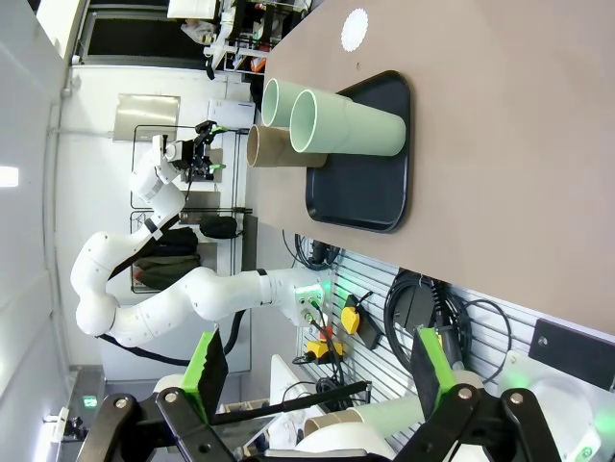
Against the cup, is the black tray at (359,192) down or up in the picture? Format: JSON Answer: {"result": "down"}
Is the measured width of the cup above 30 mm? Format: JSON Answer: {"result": true}
